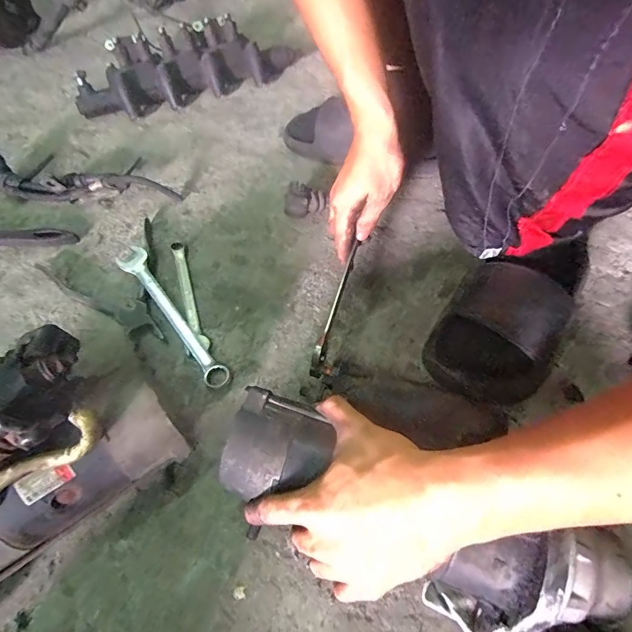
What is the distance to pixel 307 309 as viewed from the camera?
45.6cm

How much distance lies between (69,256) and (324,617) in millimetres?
507

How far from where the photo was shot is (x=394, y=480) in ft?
0.750

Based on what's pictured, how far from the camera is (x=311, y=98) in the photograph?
2.185ft

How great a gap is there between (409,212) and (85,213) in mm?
470

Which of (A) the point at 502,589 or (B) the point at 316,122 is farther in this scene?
(B) the point at 316,122

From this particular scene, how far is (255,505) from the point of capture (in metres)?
0.274

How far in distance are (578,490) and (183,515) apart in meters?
0.315

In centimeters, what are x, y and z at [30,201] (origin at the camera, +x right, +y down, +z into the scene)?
(-42.1, -16.8, 54.1)

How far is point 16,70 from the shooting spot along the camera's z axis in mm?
706

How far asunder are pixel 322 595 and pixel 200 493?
14.0 centimetres

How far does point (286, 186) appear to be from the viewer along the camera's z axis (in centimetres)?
56.2

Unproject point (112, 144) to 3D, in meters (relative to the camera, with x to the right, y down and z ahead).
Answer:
(-0.335, -0.282, 0.605)

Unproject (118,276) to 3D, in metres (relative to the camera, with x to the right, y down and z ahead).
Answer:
(-0.254, -0.051, 0.472)

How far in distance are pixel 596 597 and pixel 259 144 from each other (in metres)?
0.657

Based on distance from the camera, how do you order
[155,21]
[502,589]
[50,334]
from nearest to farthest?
1. [502,589]
2. [50,334]
3. [155,21]

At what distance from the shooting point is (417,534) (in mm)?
215

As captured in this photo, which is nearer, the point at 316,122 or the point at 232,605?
the point at 232,605

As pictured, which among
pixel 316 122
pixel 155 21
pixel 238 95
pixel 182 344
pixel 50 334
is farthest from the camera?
pixel 155 21

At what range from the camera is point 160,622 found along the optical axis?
30.3 centimetres

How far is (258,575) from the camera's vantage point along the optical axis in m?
0.318

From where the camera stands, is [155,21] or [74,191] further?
[155,21]

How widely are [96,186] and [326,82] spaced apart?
44.2cm
